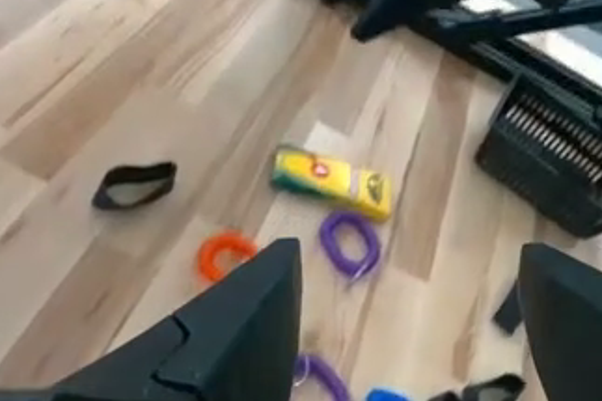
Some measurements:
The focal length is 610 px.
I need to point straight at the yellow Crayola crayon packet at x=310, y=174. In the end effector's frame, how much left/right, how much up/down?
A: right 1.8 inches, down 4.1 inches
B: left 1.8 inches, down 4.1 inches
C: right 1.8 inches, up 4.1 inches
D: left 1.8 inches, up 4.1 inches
B
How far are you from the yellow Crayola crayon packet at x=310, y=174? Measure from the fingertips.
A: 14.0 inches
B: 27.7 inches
A
